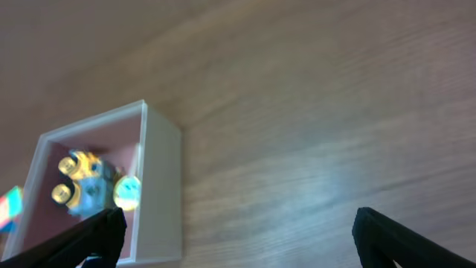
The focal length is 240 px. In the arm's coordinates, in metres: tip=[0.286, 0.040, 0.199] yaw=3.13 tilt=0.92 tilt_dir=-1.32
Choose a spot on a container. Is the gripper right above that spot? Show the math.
Container: pixel (160, 187)
Where the gripper would land: (297, 240)
Error right in the picture: about -0.156 m
Error up in the picture: about 0.060 m
Picture right, in the arm's axes = (cos(yaw), sin(yaw)) = (cos(3.13), sin(3.13)) = (-1.000, 0.012)
Picture up, in the arm's axes = (-sin(yaw), cos(yaw)) = (-0.012, -1.000)
Move = error right * picture right + error up * picture up = -0.156 * (-1.000, 0.012) + 0.060 * (-0.012, -1.000) = (0.155, -0.062) m
Target = tip + move = (0.286, 0.040) + (0.155, -0.062) = (0.441, -0.022) m
Distance to move = sqrt(0.155^2 + (-0.062)^2) = 0.167 m
Lined up (within 0.02 m)? 0.167 >= 0.02, so no
